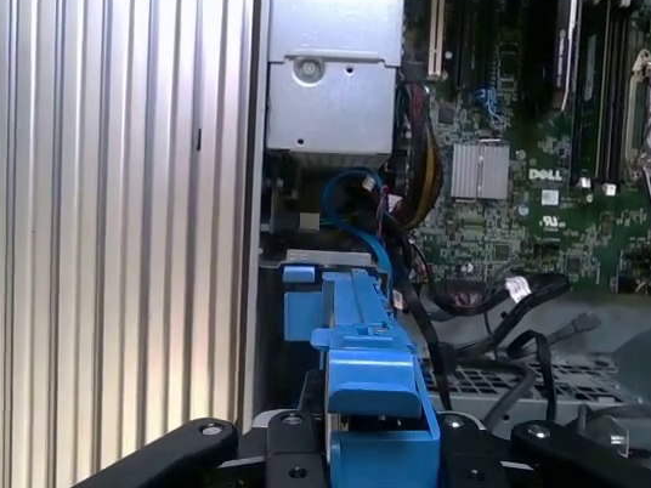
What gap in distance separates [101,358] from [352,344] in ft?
1.172

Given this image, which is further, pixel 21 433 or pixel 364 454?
pixel 21 433

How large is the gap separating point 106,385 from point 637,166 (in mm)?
472

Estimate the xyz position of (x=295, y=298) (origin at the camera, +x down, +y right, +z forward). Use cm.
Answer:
(2.8, -1.6, 25.1)

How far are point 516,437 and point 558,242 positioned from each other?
31.1 centimetres

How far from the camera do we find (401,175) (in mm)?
350

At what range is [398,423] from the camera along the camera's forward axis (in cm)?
10.7

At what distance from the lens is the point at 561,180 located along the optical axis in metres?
0.379

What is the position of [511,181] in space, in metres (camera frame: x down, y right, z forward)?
(-0.049, 0.147, 0.379)

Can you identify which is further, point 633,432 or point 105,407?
point 105,407

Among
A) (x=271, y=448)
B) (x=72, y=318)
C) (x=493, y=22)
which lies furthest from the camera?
(x=72, y=318)

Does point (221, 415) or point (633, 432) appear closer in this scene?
point (633, 432)

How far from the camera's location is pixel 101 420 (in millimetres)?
416

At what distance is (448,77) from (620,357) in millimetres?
246

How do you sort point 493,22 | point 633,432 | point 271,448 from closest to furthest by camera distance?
point 271,448 < point 633,432 < point 493,22

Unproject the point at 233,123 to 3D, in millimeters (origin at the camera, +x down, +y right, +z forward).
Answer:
(-101, -77, 400)

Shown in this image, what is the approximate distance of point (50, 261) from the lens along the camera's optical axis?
403 millimetres

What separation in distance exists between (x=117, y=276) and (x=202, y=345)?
0.305 ft

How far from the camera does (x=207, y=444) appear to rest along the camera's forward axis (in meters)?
0.101

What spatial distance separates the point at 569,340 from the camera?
39.6 centimetres

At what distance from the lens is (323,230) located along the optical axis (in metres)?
0.313

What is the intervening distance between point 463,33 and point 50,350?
17.00 inches

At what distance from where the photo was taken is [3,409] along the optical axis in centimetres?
41.3
